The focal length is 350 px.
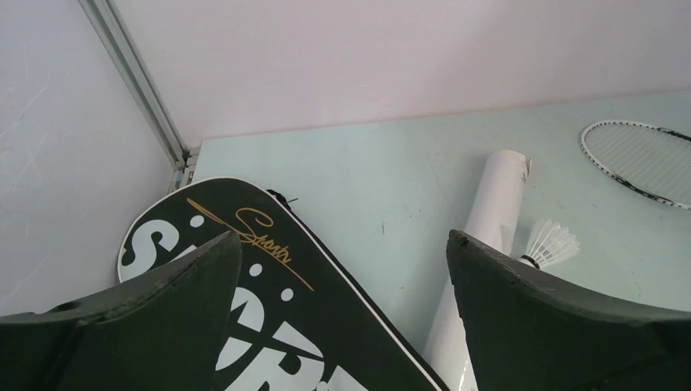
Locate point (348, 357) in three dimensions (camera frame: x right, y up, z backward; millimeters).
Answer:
(1, -176, -384)

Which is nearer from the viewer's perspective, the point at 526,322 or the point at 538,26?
the point at 526,322

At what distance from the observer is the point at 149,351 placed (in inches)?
3.17

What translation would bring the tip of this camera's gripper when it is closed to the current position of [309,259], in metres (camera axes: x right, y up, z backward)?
(-0.049, -0.066, -0.319)

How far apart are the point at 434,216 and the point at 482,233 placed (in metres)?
0.106

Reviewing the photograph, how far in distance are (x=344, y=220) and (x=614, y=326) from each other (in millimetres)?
492

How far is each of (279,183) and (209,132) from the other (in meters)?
0.210

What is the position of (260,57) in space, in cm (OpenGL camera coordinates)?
(-14.8, 23.7, -59.2)

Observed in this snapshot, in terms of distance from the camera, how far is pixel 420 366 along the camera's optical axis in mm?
334

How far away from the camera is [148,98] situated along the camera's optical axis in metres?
0.606

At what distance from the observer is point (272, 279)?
46.0 centimetres

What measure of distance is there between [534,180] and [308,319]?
0.431m

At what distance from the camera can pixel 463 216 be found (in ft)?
1.769

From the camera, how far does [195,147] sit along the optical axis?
2.331 ft

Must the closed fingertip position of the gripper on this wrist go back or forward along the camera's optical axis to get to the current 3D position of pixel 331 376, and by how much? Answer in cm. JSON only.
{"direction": "forward", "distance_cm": 22.5}

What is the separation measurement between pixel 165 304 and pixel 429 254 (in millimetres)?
443

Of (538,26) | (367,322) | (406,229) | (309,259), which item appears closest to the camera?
(367,322)

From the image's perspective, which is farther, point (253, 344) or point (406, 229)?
point (406, 229)

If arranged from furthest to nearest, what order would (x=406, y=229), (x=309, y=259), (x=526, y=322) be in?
(x=406, y=229) > (x=309, y=259) > (x=526, y=322)

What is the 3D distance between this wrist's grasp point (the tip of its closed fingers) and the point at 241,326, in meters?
0.336

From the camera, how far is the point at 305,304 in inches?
16.98

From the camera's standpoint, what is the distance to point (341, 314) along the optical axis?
41.4 cm

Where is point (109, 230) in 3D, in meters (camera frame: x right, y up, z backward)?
(-0.331, -0.046, -0.484)

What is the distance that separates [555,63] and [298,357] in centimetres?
67.8

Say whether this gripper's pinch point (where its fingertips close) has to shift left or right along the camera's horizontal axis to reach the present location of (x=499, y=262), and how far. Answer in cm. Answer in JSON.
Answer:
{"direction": "right", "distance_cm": 4.7}

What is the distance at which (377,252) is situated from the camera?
50.3 centimetres

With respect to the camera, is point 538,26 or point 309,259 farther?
point 538,26
